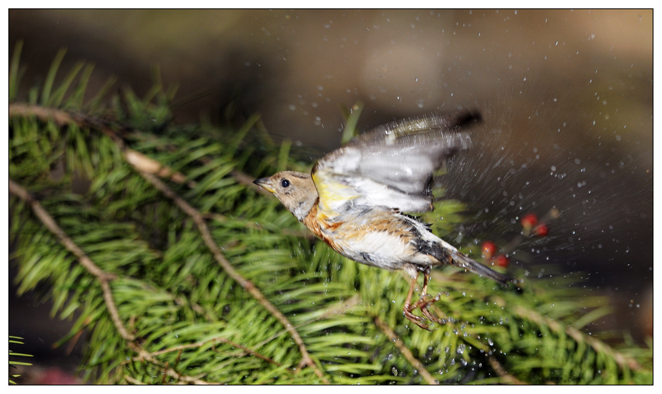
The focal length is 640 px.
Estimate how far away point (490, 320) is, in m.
0.38
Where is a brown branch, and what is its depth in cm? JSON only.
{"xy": [233, 272], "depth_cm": 37.5}
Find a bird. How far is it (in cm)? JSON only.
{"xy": [384, 200], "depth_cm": 31.5}
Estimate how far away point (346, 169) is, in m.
0.30
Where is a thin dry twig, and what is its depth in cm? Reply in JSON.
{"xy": [197, 217], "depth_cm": 40.0}
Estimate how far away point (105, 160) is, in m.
0.42
